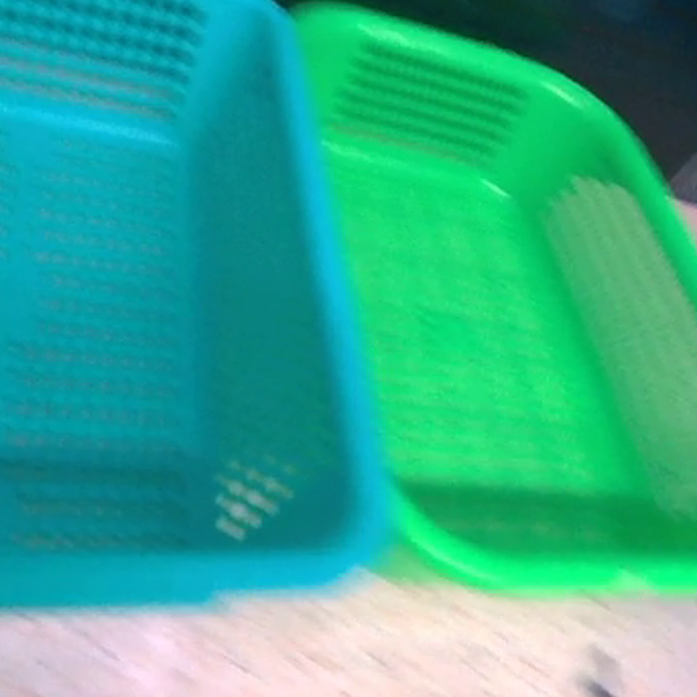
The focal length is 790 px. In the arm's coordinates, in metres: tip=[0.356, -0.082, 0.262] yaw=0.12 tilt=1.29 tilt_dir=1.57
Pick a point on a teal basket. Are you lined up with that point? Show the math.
Teal basket: at (1, 267)
Spot straight below the gripper: below the image
Offset right in the image ≈ -0.071 m
Offset up in the image ≈ 0.234 m
Image right, in the arm's axes = (cos(yaw), sin(yaw)) = (cos(0.12), sin(0.12)) = (0.993, 0.120)
Image up, in the arm's axes = (-sin(yaw), cos(yaw)) = (-0.120, 0.993)
Move = offset right × image right + offset up × image up = -0.071 × (0.993, 0.120) + 0.234 × (-0.120, 0.993) = (-0.099, 0.224) m
Goal = tip + move = (0.356, -0.082) + (-0.099, 0.224) = (0.257, 0.142) m
Length of the move = √((-0.099)² + 0.224²) = 0.245 m
Lined up (within 0.02 m)? 0.245 ≥ 0.02, so no
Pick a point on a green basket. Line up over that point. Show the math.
Green basket: at (578, 399)
Spot straight below the gripper: below the image
Offset right in the image ≈ 0.279 m
Offset up in the image ≈ 0.248 m
Image right, in the arm's axes = (cos(yaw), sin(yaw)) = (cos(0.12), sin(0.12)) = (0.993, 0.120)
Image up, in the arm's axes = (-sin(yaw), cos(yaw)) = (-0.120, 0.993)
Move = offset right × image right + offset up × image up = 0.279 × (0.993, 0.120) + 0.248 × (-0.120, 0.993) = (0.247, 0.280) m
Goal = tip + move = (0.356, -0.082) + (0.247, 0.280) = (0.603, 0.198) m
Length of the move = √(0.247² + 0.280²) = 0.373 m
Lined up already (within 0.02 m)? 0.373 ≥ 0.02, so no
